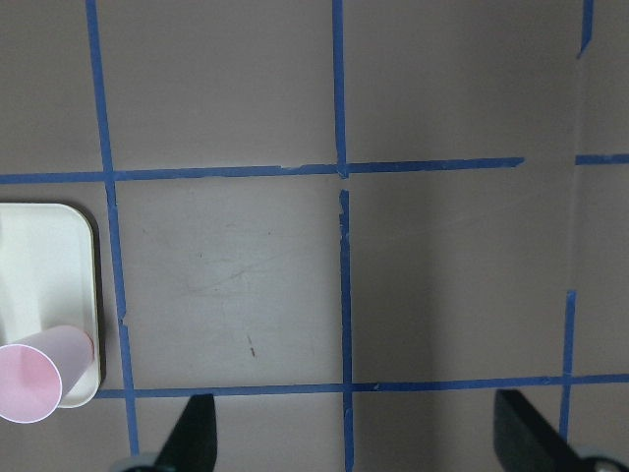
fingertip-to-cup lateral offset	left: 30.8 cm
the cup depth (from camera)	46.4 cm
